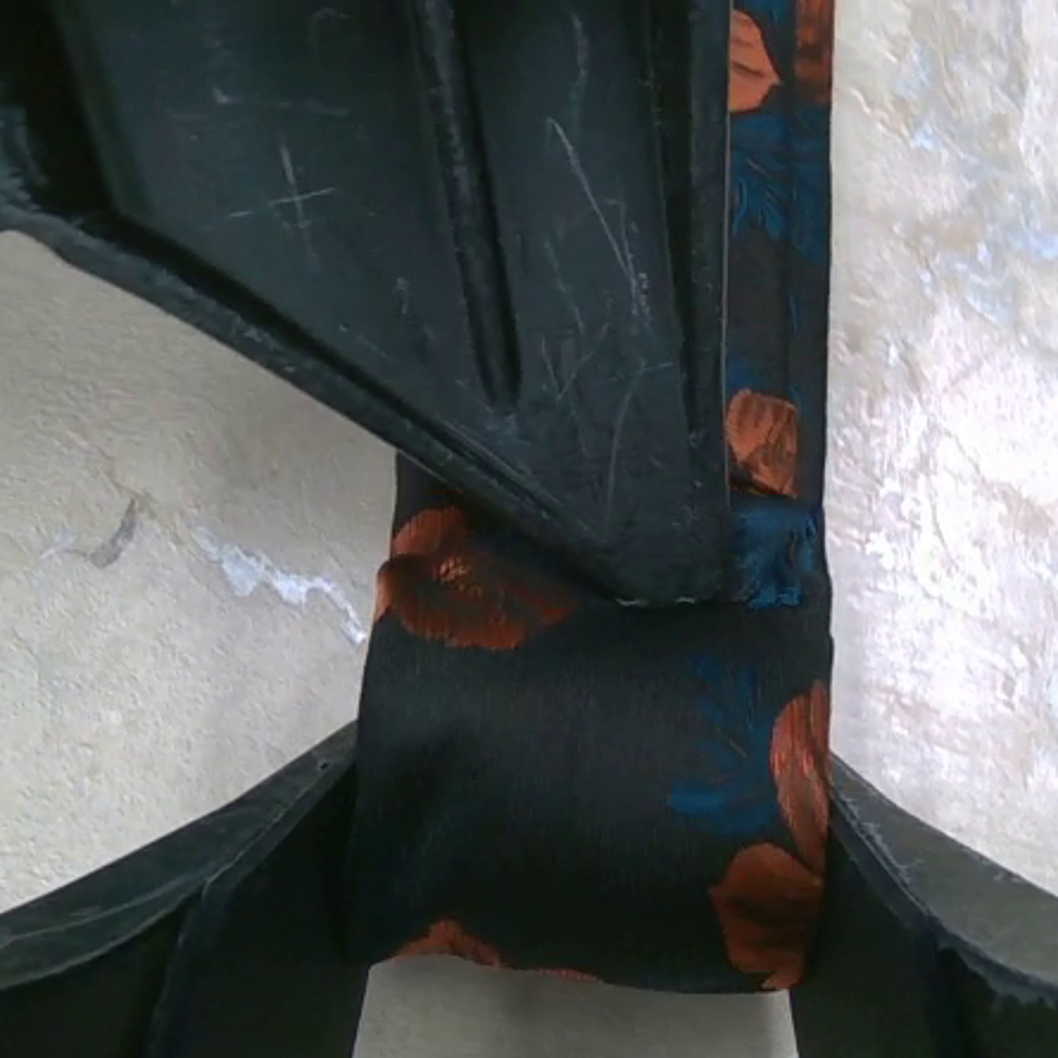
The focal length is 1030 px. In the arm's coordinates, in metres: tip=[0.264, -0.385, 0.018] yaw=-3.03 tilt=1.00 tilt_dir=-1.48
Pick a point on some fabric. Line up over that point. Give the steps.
Fabric: at (590, 735)
Where the gripper would land: (578, 744)
Offset right in the picture ≈ 0.001 m
Offset up in the picture ≈ 0.001 m
Picture right, in the arm's axes = (cos(yaw), sin(yaw)) = (cos(-3.03), sin(-3.03)) = (-0.994, -0.111)
Picture up, in the arm's axes = (-sin(yaw), cos(yaw)) = (0.111, -0.994)
Move = offset right × picture right + offset up × picture up = 0.001 × (-0.994, -0.111) + 0.001 × (0.111, -0.994) = (-0.001, -0.001) m
New position = tip + move = (0.264, -0.385) + (-0.001, -0.001) = (0.263, -0.386) m
Length of the move = √((-0.001)² + (-0.001)²) = 0.001 m
Already lined up (within 0.02 m)? 0.001 < 0.02, so yes
